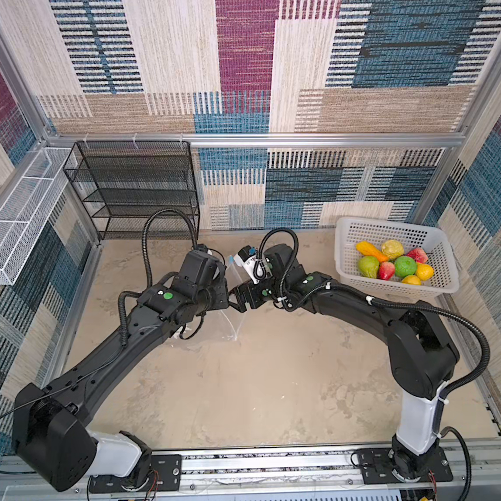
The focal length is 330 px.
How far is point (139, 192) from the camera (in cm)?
112.1
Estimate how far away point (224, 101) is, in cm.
88.9
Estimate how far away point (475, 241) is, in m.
0.94
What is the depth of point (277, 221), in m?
1.24
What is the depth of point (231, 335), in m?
0.78
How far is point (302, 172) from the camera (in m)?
1.08
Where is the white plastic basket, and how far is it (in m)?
(413, 256), 1.079 m
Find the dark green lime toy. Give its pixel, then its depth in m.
(405, 266), 1.041 m
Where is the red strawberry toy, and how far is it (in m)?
(386, 269), 1.038 m
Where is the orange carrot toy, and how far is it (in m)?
(365, 248), 1.119 m
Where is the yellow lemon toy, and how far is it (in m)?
(424, 271), 1.037 m
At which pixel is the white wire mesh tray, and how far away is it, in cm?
(0, 254), 71.6 cm
